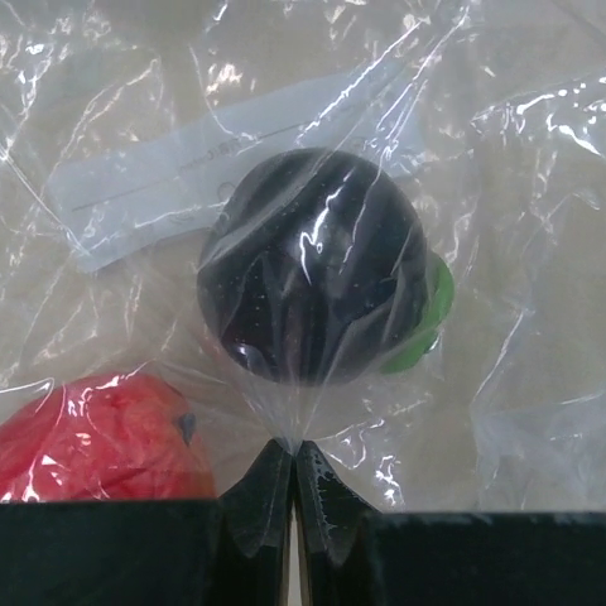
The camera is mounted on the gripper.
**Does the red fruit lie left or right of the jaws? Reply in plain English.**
For alignment with the red fruit, the direction of travel is left.

